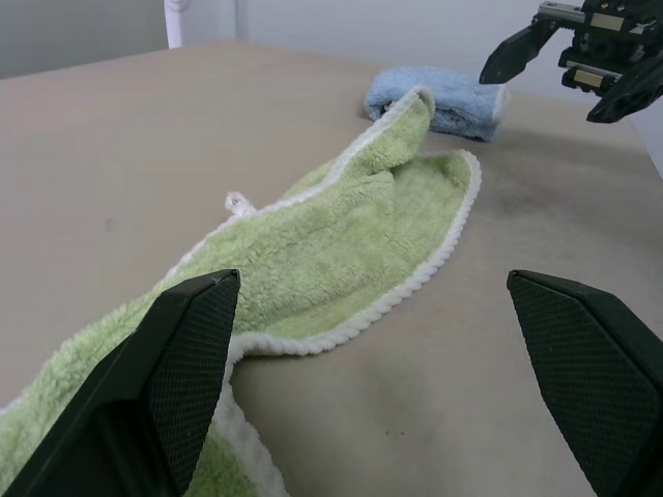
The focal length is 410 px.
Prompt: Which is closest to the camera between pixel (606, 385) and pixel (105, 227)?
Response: pixel (606, 385)

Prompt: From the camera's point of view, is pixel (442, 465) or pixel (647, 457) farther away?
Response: pixel (442, 465)

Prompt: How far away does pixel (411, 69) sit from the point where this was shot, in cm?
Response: 46.6

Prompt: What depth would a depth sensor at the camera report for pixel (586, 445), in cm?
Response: 7.3

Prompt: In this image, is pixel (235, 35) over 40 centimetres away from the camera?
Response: Yes

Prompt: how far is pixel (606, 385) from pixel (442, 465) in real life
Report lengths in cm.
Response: 10.2

